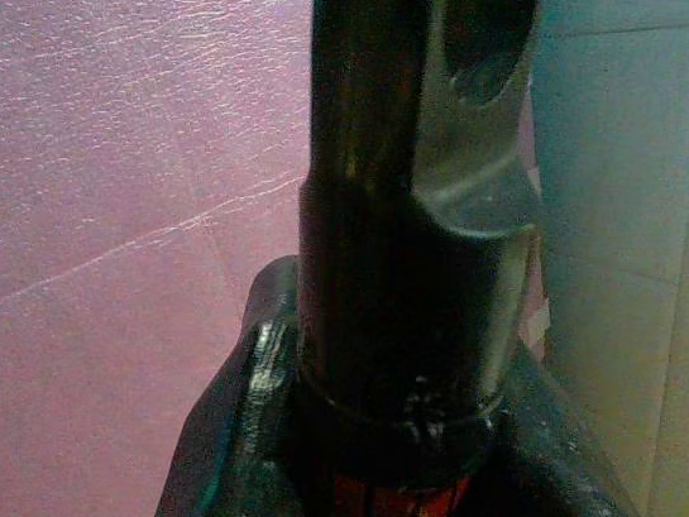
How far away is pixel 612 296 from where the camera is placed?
1.816 ft

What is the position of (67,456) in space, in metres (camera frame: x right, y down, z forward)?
(-0.150, 0.108, 0.274)

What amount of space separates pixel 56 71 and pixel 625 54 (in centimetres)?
42.1

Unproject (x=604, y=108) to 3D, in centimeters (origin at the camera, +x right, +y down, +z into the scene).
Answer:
(23.2, -13.4, 46.4)

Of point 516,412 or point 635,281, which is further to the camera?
point 635,281

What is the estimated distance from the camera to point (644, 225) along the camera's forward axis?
0.488m

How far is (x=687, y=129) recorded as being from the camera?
420 millimetres

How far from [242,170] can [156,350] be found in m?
0.113

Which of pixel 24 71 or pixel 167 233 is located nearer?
pixel 24 71

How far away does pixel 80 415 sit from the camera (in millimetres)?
272

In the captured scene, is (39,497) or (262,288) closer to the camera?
(262,288)

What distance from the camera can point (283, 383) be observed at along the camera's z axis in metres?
0.063

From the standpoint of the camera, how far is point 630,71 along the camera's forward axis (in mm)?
433

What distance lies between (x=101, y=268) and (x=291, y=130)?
131 millimetres

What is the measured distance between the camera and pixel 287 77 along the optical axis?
0.298 metres

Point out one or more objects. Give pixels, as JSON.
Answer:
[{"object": "black grip", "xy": [406, 223]}]

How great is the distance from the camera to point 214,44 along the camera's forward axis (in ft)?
0.874

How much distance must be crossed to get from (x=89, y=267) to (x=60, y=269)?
0.013 metres
